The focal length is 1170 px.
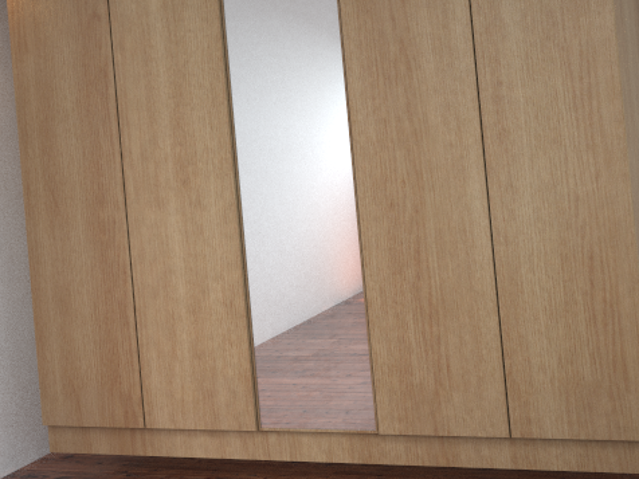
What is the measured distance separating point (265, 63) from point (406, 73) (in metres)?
0.51

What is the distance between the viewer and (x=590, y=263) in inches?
140

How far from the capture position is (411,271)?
3788mm

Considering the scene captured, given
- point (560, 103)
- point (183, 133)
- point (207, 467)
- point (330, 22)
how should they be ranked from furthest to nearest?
1. point (207, 467)
2. point (183, 133)
3. point (330, 22)
4. point (560, 103)

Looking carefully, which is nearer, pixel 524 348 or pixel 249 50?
pixel 524 348

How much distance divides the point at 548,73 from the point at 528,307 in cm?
72

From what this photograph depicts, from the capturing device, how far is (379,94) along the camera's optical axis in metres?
3.74

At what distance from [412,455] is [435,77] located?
1.23 m

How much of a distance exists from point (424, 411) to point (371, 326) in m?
0.31

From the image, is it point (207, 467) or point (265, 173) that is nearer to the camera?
point (265, 173)

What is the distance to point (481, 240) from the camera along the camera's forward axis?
145 inches

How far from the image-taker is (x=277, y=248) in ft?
13.1

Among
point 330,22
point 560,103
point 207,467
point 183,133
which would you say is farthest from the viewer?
point 207,467

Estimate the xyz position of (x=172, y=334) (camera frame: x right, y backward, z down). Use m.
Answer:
(-0.51, -4.18, 0.32)

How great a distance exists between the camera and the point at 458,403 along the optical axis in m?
3.79

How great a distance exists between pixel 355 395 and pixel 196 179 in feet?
2.95

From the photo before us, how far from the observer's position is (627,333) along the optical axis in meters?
3.54

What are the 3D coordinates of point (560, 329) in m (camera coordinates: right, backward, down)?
(0.73, -3.62, 0.27)

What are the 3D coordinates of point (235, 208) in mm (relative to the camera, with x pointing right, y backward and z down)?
(-283, -4009, -109)

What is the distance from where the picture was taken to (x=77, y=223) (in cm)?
427

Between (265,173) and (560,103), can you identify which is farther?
(265,173)

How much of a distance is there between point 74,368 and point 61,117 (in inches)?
35.7

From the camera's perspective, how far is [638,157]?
143 inches
